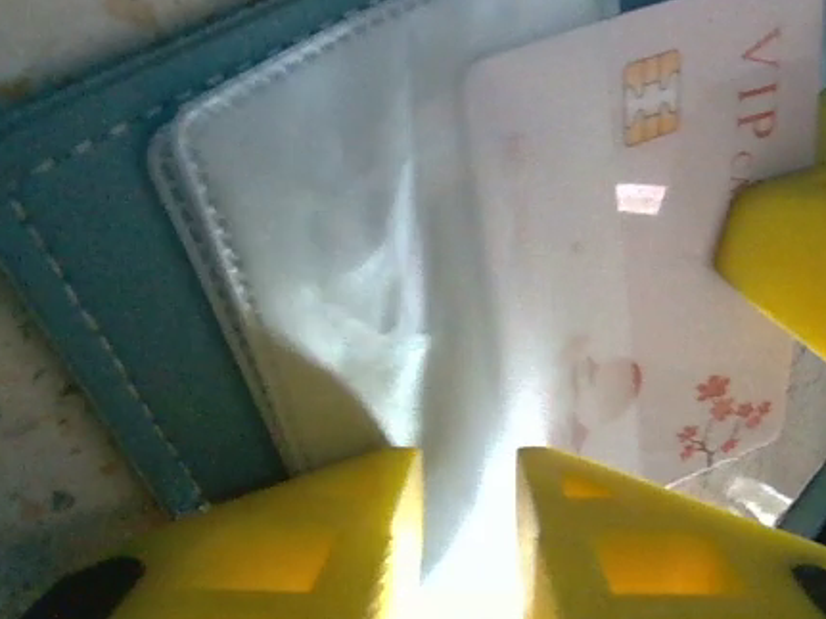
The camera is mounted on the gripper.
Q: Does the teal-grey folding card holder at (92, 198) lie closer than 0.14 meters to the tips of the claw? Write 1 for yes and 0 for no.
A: 1
